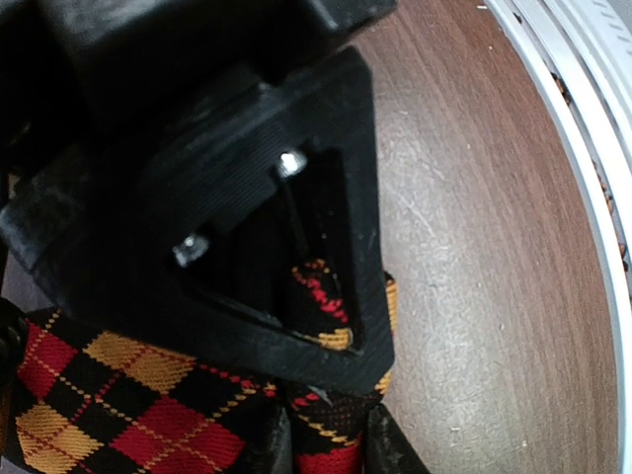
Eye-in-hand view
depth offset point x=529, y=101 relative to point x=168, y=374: 2.7 centimetres
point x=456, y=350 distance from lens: 10.5 centimetres
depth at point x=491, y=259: 11.0 centimetres
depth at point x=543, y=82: 12.5 centimetres
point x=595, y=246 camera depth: 11.1 centimetres
